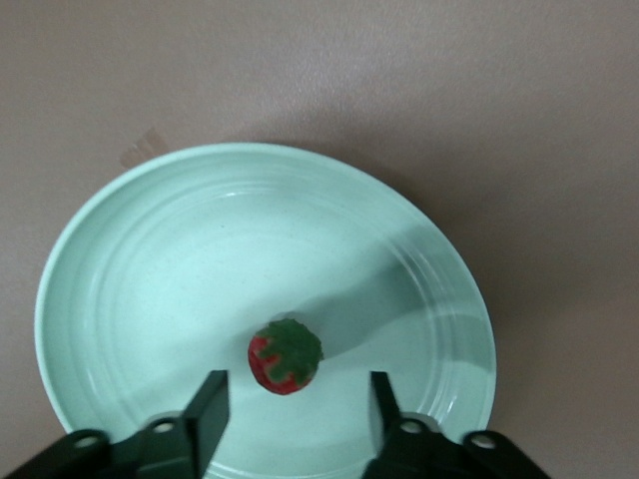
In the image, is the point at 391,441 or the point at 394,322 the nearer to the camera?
the point at 391,441

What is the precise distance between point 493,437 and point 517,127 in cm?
11.2

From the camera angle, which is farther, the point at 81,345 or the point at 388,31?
the point at 81,345

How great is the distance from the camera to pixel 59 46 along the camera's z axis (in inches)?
6.20

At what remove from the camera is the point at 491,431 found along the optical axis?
0.351 ft

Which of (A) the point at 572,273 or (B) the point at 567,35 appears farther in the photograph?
(A) the point at 572,273

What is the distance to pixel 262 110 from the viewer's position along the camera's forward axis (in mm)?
157

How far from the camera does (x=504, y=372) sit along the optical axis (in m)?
0.18

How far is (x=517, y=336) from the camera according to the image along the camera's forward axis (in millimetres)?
174

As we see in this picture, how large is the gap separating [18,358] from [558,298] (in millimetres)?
270

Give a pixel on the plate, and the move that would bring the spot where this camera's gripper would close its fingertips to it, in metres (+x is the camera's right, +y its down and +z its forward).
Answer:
(201,260), offset (-0.044, -0.055, 0.008)

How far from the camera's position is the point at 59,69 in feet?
0.53

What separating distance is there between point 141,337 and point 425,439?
139 millimetres

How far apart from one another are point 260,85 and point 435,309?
11.7cm

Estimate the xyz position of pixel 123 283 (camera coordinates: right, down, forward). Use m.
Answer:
(-0.091, 0.018, 0.175)

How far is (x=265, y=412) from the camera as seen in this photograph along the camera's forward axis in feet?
0.62

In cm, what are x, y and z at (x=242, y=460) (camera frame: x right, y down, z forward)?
(-4.2, 11.2, 19.8)

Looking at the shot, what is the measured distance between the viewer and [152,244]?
169 mm
